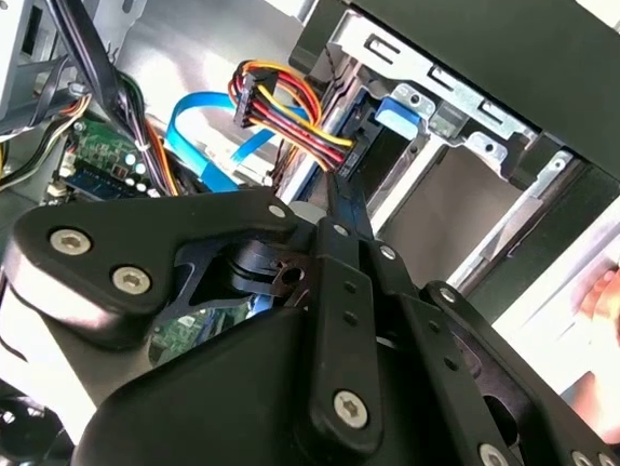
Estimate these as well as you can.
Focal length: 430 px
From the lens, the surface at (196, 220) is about 0.10 m away.
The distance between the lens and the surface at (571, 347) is 0.41 m.
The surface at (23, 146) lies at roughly 0.33 m from the camera.
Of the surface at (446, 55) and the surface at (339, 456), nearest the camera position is the surface at (339, 456).
